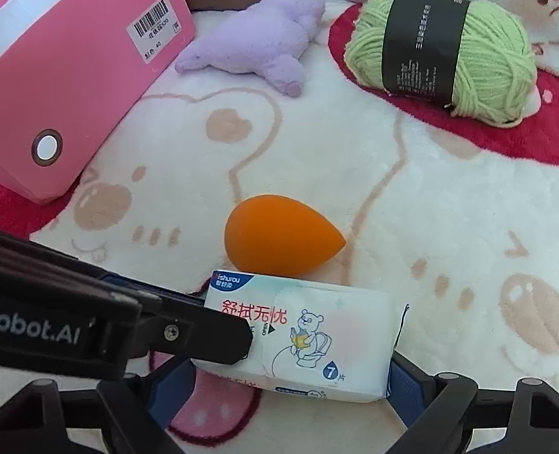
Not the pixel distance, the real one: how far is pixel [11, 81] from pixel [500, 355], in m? Around 0.303 m
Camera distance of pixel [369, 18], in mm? Around 202 mm
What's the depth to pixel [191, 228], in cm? Around 21.0 cm
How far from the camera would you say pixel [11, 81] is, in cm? Around 17.9 cm
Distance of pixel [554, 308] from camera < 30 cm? Yep
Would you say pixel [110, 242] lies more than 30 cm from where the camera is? Nope
